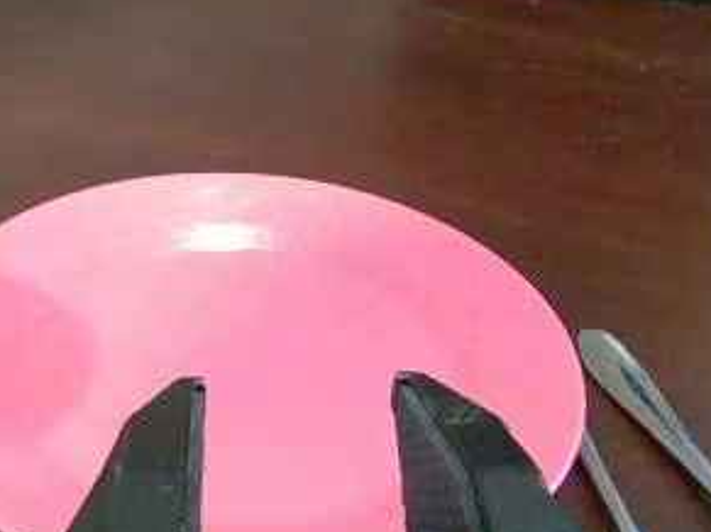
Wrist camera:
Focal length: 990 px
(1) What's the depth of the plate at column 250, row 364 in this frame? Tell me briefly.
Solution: The camera is 34.1 cm from the plate at column 250, row 364.
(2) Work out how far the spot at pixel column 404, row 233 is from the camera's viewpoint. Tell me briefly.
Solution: Roughly 40.9 cm.
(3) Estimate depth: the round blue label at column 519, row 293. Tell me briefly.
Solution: I'd need a view that shows the round blue label, and this one doesn't.
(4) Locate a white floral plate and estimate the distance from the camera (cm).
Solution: There isn't a white floral plate in this view.
